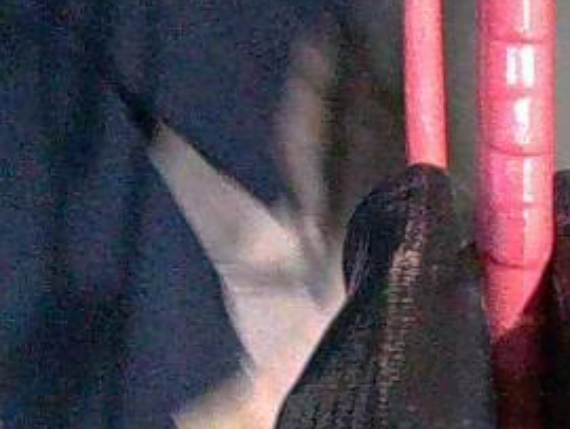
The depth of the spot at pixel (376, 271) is 2.9 inches.
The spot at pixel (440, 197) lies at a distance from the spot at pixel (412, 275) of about 0.6 inches.
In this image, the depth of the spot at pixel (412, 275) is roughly 2.8 inches.
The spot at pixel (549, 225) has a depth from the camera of 2.9 inches.
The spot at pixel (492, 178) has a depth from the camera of 2.9 inches.
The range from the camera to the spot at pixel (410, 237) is 3.0 inches.
